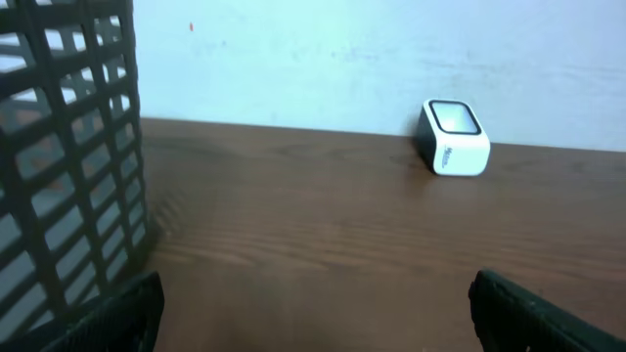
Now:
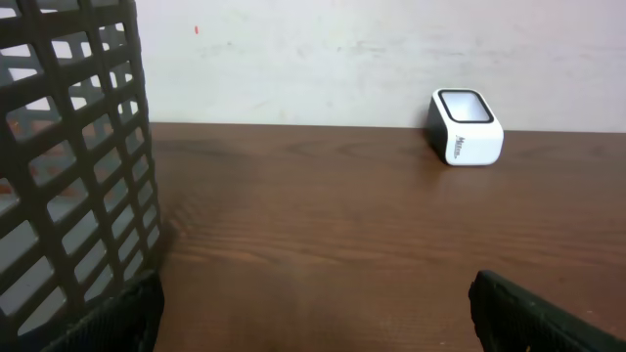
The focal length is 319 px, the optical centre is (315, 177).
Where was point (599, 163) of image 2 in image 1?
[578, 179]
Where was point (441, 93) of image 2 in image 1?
[432, 103]
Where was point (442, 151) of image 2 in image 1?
[430, 160]
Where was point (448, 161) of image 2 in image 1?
[436, 171]
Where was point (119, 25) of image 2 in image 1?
[115, 19]
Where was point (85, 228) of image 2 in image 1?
[70, 223]
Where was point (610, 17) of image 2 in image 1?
[593, 39]
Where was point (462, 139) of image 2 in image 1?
[450, 149]
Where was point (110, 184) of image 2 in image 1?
[97, 179]
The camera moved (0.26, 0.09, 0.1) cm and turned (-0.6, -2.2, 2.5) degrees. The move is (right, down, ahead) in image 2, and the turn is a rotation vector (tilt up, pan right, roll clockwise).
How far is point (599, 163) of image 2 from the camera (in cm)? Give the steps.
Match in image 1: (578, 179)
Lens distortion: small
Corrected for the turn = (578, 179) rotated by (0.6, 2.2, -2.5) degrees = (599, 164)
Shift in y = 164 − 163 = 1 px, too small to triangulate
Depth by eye ≈ 50.8 cm
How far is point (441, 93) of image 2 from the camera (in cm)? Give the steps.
Match in image 1: (432, 103)
Lens distortion: small
Corrected for the turn = (432, 103) rotated by (0.6, 2.2, -2.5) degrees = (443, 93)
Shift in x = 443 − 441 = 2 px, too small to triangulate
Depth by eye ≈ 52.4 cm
